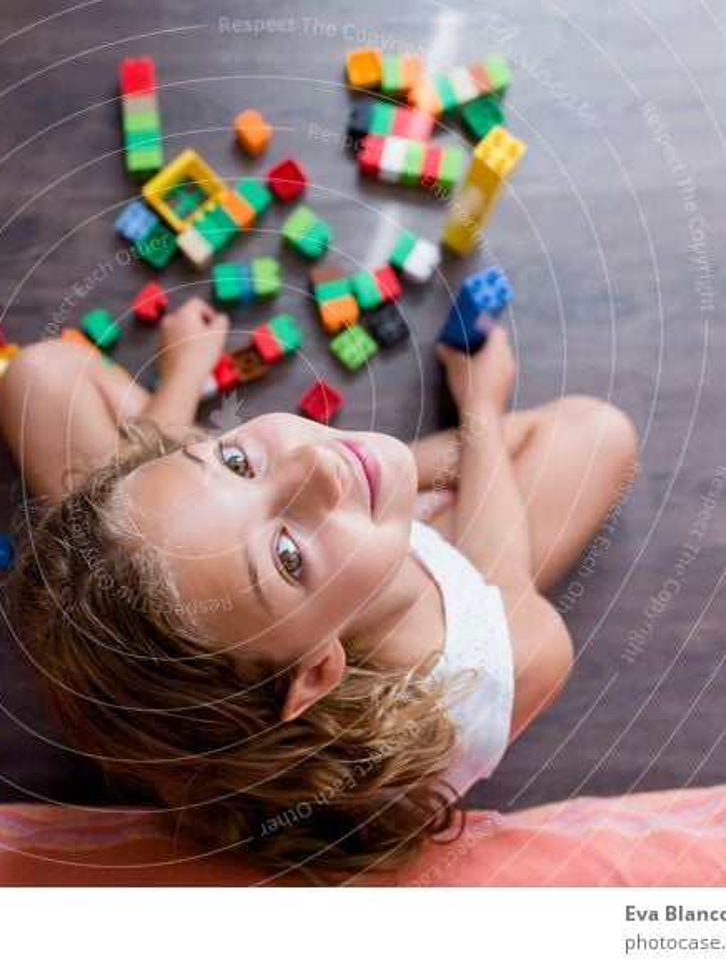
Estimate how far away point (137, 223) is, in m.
0.753
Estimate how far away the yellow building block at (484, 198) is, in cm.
71.8
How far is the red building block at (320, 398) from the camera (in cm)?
73.8
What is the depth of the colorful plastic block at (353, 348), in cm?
74.8
